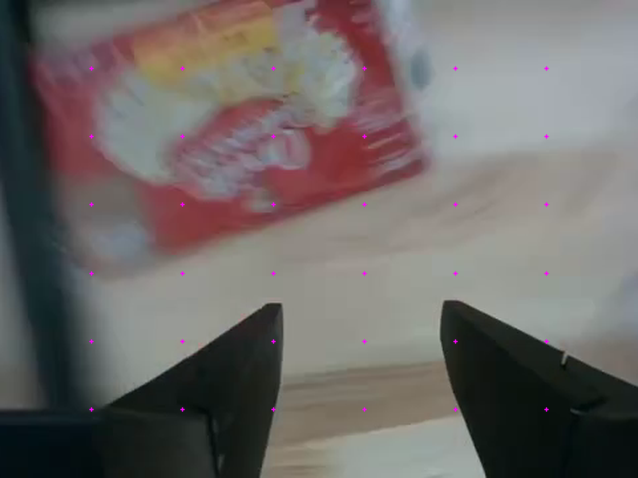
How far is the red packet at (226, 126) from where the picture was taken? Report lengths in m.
about 0.193 meters
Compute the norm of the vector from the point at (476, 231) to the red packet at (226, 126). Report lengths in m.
about 0.131 meters
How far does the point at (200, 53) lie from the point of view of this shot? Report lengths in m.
about 0.193 meters
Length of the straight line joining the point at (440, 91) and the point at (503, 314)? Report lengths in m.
about 0.117 meters
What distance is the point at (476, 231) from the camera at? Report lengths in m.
about 0.215 meters
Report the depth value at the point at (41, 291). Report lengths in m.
about 0.194 meters
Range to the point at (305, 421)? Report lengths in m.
about 0.215 meters
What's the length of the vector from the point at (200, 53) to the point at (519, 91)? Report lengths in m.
about 0.155 meters
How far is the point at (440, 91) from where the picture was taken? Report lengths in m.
about 0.212 meters
